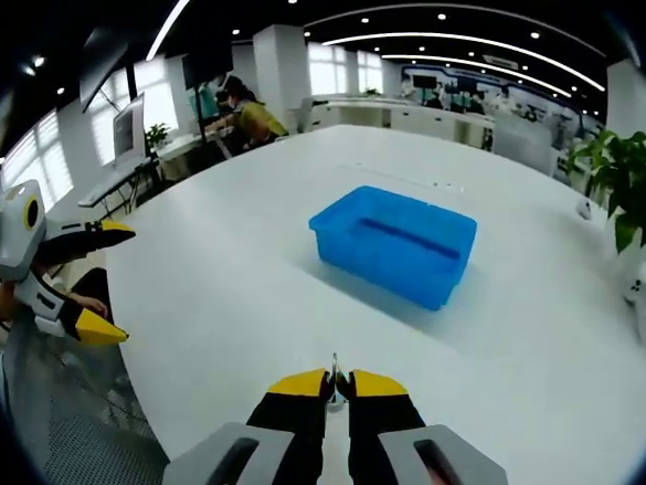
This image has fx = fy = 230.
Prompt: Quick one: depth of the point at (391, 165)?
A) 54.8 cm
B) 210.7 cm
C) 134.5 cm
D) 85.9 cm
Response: A

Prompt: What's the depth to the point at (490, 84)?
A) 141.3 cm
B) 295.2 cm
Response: B

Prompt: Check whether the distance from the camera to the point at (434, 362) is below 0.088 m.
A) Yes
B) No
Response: B

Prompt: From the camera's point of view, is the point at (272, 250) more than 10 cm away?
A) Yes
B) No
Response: A

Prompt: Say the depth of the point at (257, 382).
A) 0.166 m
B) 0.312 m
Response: A

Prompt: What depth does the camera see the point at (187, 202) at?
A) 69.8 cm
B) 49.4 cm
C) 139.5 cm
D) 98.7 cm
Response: B

